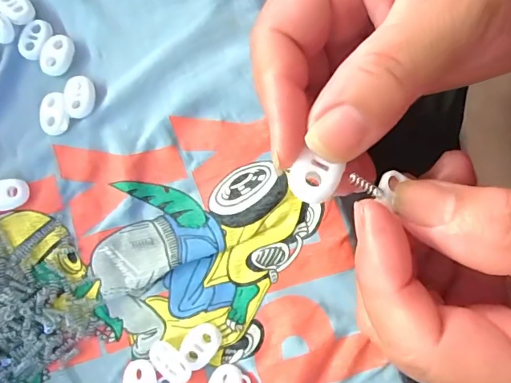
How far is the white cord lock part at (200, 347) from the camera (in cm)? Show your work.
Edge pixels: (183, 358), (220, 333)
Real size ≈ 2.1 cm
Apparent size = √((220 - 183)² + (358 - 333)²) = 45 px
Focal length ≈ 450 px
Distance from the camera = focal length × real size / apparent size = 450 × 2.1 / 45 = 21.0 cm
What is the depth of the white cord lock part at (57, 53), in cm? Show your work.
Edge pixels: (57, 34), (57, 76)
Real size ≈ 2.2 cm
Apparent size = 76 - 34 = 42 px
Distance from the camera = focal length × real size / apparent size = 450 × 2.2 / 42 = 23.6 cm
